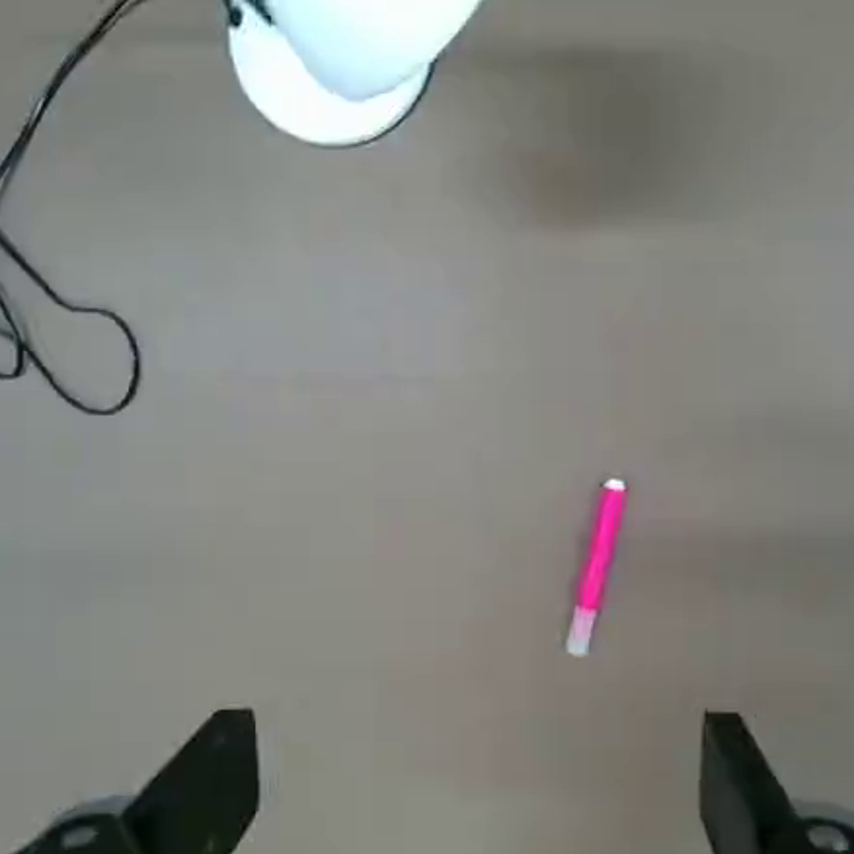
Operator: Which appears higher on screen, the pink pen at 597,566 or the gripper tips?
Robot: The pink pen at 597,566.
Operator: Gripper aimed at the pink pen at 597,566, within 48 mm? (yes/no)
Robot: No.
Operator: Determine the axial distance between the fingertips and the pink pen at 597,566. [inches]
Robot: 15.2 in.
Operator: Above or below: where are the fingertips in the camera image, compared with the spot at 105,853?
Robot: Above.
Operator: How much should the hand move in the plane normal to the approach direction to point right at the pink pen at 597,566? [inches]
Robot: 2.1 in to the right, 2.4 in down.
